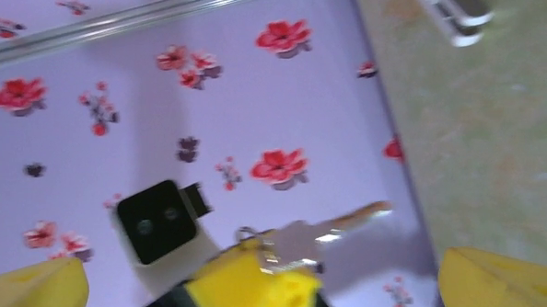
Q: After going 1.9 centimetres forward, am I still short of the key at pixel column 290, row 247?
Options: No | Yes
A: Yes
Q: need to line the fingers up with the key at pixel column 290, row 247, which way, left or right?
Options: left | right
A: right
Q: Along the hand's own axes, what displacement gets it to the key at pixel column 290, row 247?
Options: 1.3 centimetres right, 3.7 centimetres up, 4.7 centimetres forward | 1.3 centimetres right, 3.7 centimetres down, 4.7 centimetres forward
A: 1.3 centimetres right, 3.7 centimetres down, 4.7 centimetres forward
